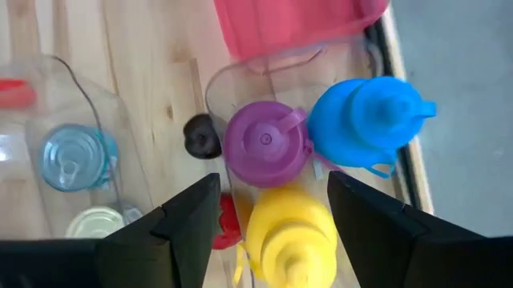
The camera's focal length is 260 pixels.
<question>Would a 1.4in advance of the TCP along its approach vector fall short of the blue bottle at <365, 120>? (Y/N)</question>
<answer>Y</answer>
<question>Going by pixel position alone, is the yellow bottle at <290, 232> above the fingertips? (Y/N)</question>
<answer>N</answer>
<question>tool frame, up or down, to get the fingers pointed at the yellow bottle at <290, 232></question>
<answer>down</answer>
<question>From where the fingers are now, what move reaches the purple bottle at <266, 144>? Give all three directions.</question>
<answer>0.2in left / 0.0in up / 1.9in forward</answer>
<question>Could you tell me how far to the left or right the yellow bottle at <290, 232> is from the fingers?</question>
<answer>0.4in right</answer>
